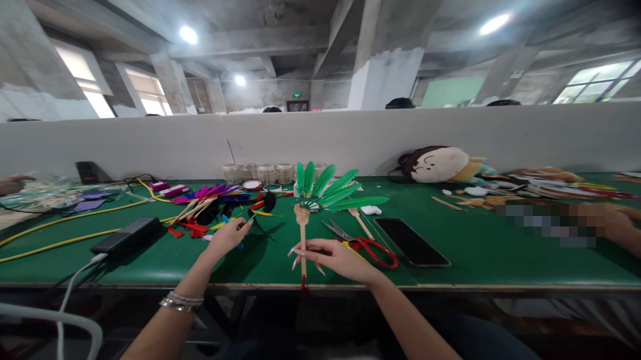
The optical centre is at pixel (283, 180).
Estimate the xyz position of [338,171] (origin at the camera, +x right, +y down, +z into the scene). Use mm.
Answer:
(266, -56, 768)

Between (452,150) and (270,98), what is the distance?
24.960 feet

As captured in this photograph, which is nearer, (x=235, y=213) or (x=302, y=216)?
(x=302, y=216)

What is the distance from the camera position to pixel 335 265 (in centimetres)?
24.5

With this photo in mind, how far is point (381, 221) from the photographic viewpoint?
1.485 feet

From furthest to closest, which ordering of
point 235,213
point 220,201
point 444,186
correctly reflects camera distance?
1. point 444,186
2. point 220,201
3. point 235,213

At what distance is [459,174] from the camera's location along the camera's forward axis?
0.647 metres

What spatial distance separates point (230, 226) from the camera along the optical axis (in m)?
0.368

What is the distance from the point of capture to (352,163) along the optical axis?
761mm

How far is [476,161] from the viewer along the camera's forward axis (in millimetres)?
635

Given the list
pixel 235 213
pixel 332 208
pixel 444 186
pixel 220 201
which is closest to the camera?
pixel 332 208

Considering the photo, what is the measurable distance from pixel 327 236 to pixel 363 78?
220.7 centimetres

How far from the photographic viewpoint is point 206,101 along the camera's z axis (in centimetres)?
647.6

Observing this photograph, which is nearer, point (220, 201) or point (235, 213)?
point (235, 213)

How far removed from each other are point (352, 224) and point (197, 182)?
80.5 cm

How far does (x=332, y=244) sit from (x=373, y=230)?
223 millimetres

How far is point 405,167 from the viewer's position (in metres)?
0.721

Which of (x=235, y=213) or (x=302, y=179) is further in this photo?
(x=235, y=213)

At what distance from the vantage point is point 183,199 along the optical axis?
0.628 metres

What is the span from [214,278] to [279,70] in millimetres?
6907

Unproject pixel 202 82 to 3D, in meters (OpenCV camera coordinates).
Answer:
(-2.947, -4.647, 5.650)

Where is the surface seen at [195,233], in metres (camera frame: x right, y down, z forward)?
(-0.243, 0.196, 0.431)

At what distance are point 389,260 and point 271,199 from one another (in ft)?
1.299
